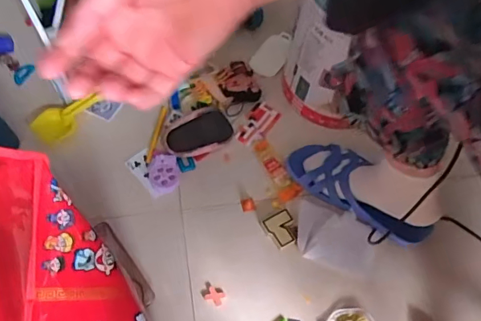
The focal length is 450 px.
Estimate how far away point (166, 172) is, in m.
0.779
